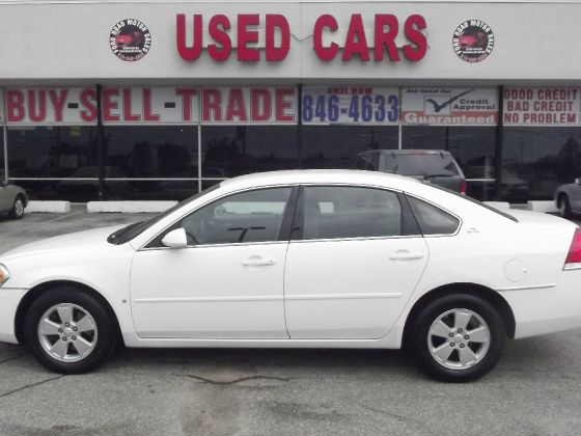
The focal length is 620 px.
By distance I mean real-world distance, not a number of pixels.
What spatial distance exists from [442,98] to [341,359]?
13.2 metres

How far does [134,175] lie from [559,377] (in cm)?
1430

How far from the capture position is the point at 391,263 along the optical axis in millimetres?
4477

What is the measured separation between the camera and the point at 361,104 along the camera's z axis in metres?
16.9

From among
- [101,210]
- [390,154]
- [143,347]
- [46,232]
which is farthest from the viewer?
[101,210]

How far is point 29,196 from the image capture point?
17.5 m

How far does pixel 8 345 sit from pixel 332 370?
2829 mm

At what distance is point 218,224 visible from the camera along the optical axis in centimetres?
466

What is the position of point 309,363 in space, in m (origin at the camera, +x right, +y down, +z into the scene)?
(0.15, 1.16, 4.93)

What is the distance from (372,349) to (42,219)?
39.2 feet

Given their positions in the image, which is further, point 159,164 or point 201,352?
point 159,164

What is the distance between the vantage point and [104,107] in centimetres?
1701

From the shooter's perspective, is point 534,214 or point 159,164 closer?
point 534,214

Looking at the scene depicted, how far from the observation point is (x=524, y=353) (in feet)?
17.1

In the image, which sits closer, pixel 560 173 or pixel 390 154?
pixel 390 154

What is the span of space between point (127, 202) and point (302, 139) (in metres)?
5.04

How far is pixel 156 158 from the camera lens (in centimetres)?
1721

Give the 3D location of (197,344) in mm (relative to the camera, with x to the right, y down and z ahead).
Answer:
(-694, 941, 4601)

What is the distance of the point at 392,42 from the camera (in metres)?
14.9

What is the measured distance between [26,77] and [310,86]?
7279 mm

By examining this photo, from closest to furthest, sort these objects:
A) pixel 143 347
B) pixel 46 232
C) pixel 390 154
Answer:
1. pixel 143 347
2. pixel 390 154
3. pixel 46 232

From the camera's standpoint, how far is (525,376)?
15.4 ft

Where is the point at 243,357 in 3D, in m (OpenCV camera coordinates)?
(-0.39, 1.14, 5.04)
